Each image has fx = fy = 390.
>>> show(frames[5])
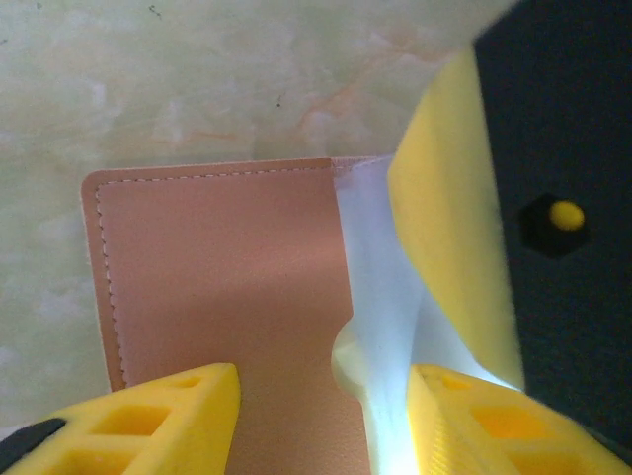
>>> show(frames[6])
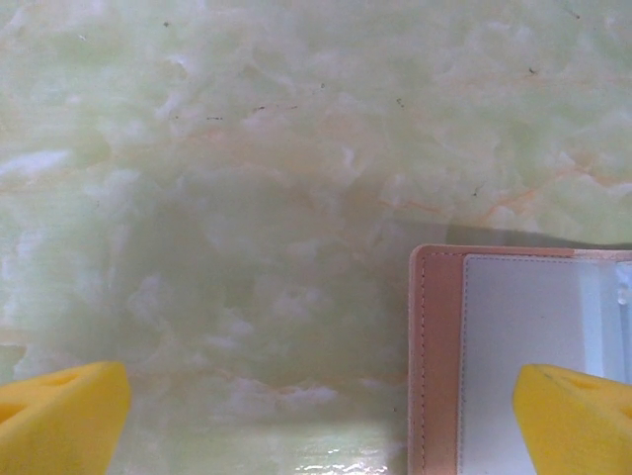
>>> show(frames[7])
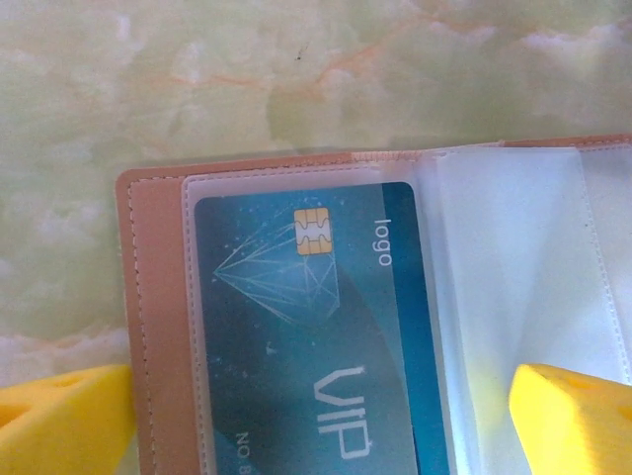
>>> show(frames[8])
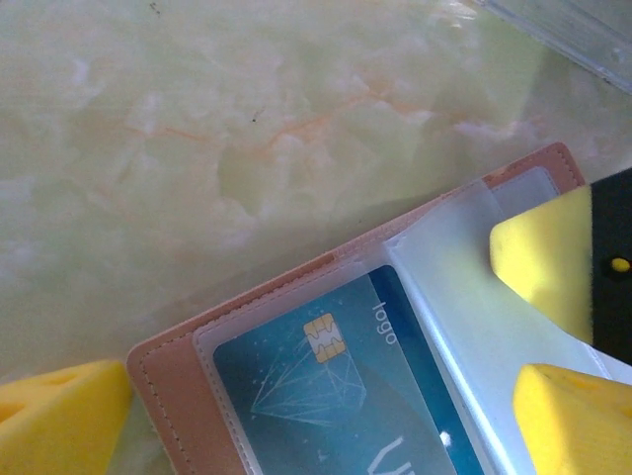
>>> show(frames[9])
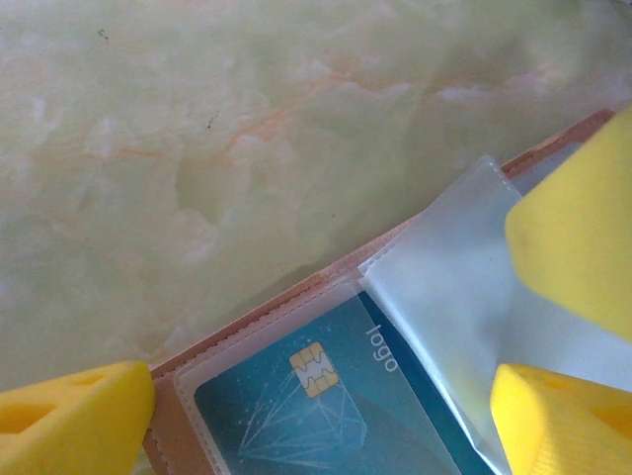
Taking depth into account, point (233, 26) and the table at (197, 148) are 4.1cm apart.
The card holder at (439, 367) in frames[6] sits 11.7cm from the camera.
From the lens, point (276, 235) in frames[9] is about 10.7cm away.
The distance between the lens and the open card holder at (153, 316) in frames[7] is 9.3cm.
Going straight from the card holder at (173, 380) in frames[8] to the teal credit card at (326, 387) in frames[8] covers 4.0cm.
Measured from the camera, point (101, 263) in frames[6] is 13.0cm away.
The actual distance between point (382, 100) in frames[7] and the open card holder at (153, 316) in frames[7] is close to 8.4cm.
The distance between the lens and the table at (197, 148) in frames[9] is 11.0cm.
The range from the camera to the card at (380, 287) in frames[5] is 10.0cm.
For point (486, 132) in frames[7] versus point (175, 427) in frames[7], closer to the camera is point (175, 427) in frames[7].
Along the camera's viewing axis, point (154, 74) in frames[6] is 13.9cm out.
